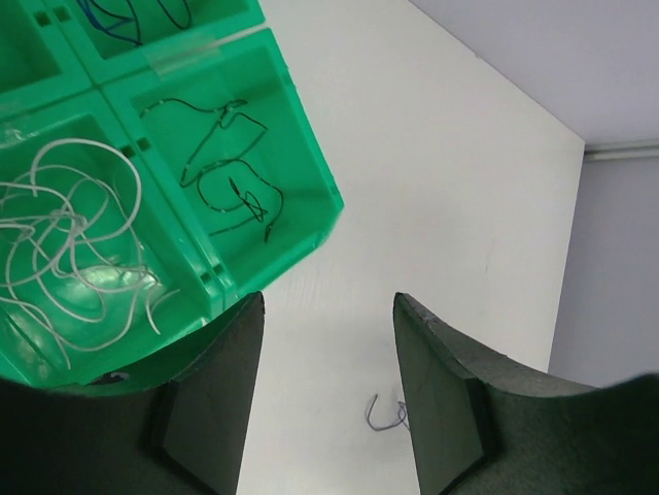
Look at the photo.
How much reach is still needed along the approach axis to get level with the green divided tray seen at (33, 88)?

4.2 inches

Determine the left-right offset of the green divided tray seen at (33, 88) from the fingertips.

5.8 inches to the left

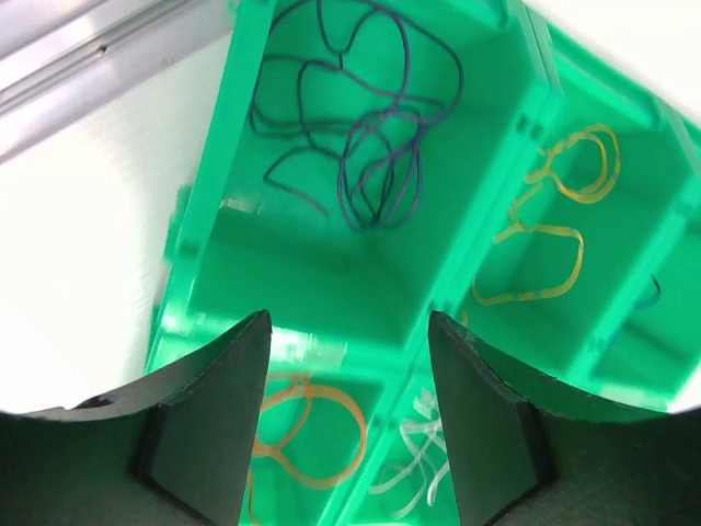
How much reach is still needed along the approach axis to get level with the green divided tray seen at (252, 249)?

3.1 inches

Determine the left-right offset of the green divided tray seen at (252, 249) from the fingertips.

2.1 inches to the left

